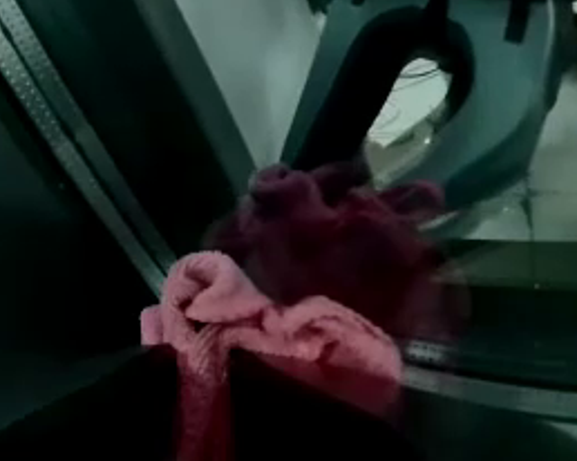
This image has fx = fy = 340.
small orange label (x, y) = not visible
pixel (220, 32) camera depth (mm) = 223
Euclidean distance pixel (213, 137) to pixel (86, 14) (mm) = 107
